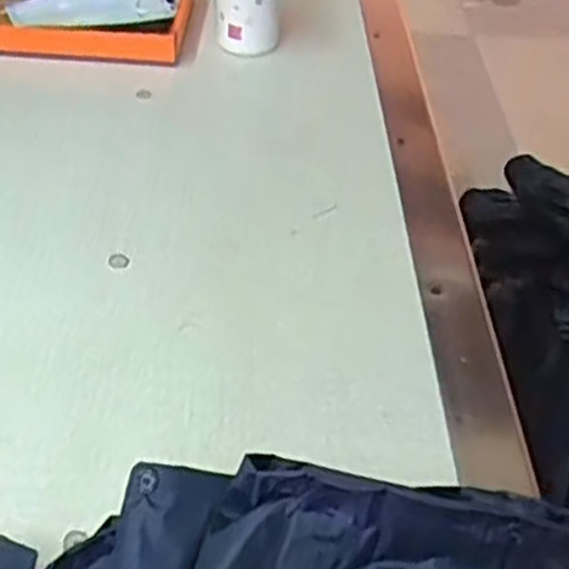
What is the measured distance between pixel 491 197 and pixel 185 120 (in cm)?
43.5

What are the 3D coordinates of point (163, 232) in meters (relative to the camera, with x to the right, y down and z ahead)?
(-0.103, -0.044, 0.714)

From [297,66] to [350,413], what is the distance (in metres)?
0.41

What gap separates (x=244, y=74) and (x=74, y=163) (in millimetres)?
199

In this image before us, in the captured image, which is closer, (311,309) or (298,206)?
(311,309)

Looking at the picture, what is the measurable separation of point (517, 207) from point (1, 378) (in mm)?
649

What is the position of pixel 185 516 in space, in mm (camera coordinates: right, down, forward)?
(-48, 112, 411)

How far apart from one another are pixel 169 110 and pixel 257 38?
138 mm

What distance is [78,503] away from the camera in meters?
0.53

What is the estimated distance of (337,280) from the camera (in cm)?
66.6

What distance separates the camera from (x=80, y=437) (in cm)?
56.4

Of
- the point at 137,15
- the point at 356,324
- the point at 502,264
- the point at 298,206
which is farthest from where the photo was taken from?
the point at 502,264

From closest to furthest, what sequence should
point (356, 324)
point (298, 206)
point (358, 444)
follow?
1. point (358, 444)
2. point (356, 324)
3. point (298, 206)

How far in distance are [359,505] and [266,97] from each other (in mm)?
510

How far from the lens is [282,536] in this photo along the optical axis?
15.87 inches

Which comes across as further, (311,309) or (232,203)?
(232,203)

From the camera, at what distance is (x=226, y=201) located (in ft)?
2.46

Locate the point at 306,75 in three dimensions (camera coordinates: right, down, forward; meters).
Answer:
(0.022, -0.204, 0.828)

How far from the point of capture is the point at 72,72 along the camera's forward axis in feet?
2.80

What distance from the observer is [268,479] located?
39.6 cm

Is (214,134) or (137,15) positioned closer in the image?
(214,134)

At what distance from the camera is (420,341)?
24.97 inches

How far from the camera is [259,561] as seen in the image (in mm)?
399
